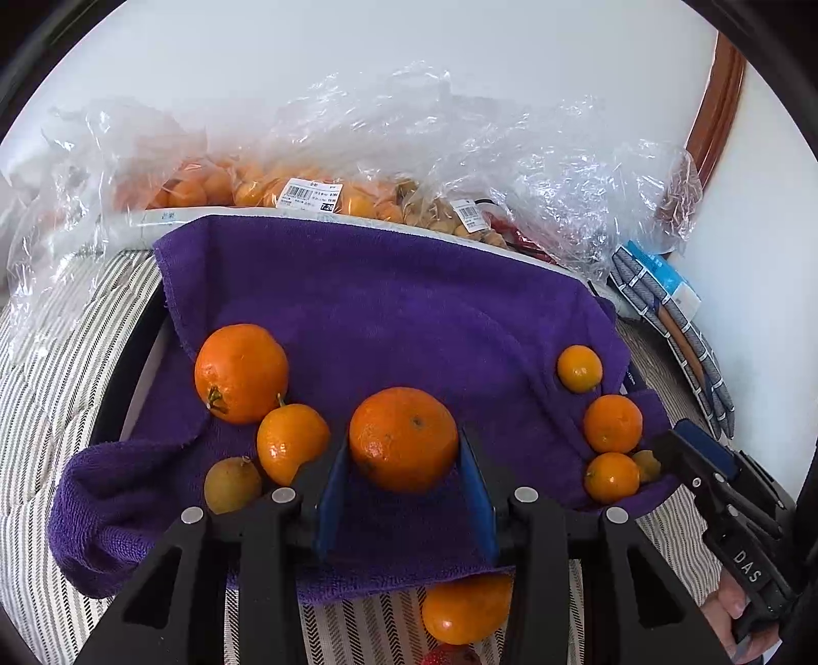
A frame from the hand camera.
How far should the jaws open to grab the big orange?
1.5 in
distance camera the orange fruit
3.2 in
How far does the purple towel lie from the point of view of this shot?
8.1 in
Could you estimate how far the big orange is from the camera?
4.0 in
How far is the big orange near x=403, y=439 from the purple towel near x=409, y=317?
4.6 in
